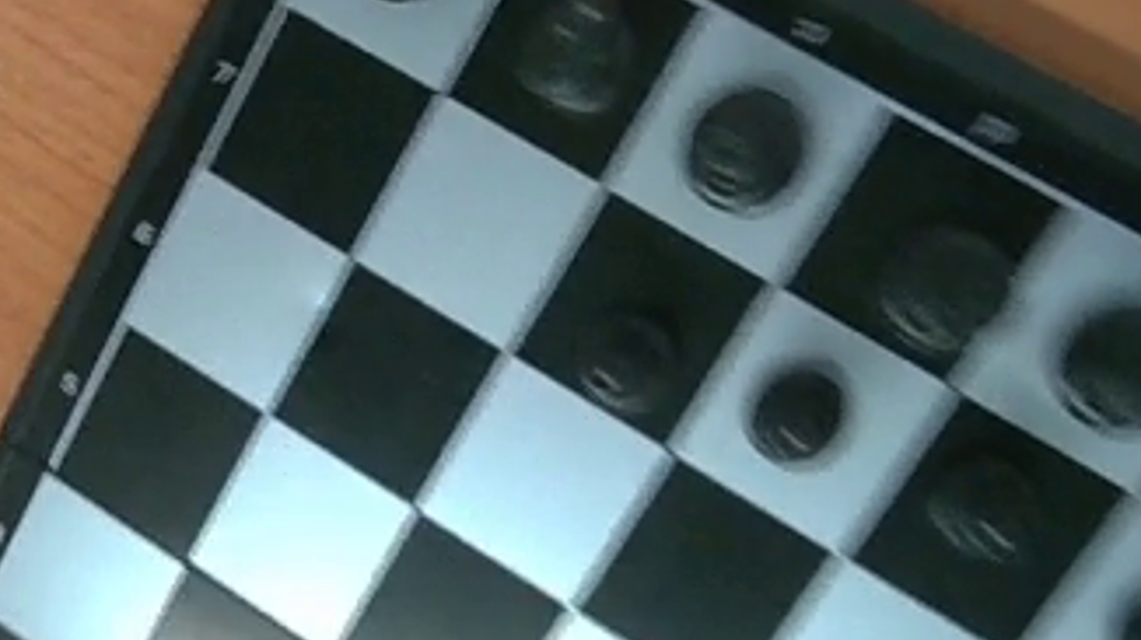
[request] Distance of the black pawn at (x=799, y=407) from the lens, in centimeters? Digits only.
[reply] 21.4
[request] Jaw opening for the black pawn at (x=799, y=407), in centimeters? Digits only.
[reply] 1.4
